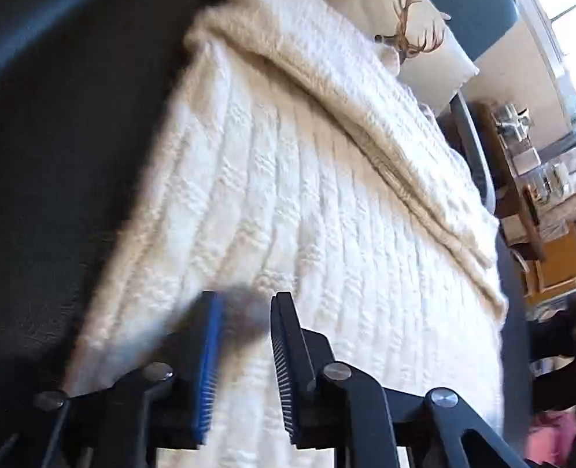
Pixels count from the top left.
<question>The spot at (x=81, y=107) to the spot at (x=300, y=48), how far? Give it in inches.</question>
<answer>Approximately 4.5 inches.</answer>
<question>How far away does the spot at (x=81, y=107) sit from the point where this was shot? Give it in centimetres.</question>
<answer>10.6 centimetres or so.</answer>
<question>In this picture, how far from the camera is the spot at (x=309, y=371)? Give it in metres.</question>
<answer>0.084 metres.</answer>
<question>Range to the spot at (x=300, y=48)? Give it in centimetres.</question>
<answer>About 16.9 centimetres.</answer>
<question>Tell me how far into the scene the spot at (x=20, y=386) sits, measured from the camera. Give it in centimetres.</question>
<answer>It's about 6.6 centimetres away.</answer>
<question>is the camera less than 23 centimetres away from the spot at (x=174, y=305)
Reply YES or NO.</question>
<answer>YES</answer>
